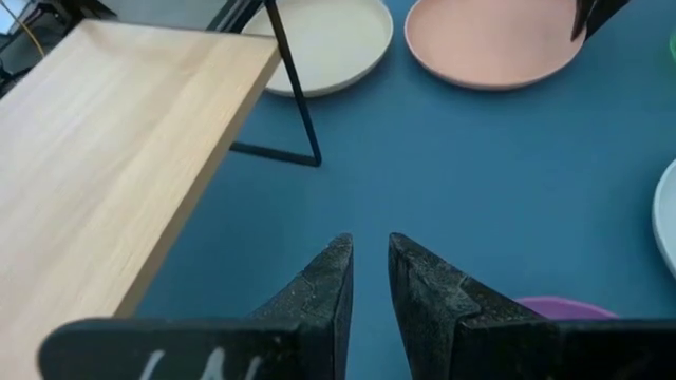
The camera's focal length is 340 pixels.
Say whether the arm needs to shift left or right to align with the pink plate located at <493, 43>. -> right
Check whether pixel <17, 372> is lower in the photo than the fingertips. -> yes
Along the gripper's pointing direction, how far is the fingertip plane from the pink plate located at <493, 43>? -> 34.6 cm
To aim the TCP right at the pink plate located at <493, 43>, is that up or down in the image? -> up
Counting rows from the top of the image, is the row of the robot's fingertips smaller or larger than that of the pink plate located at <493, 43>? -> larger
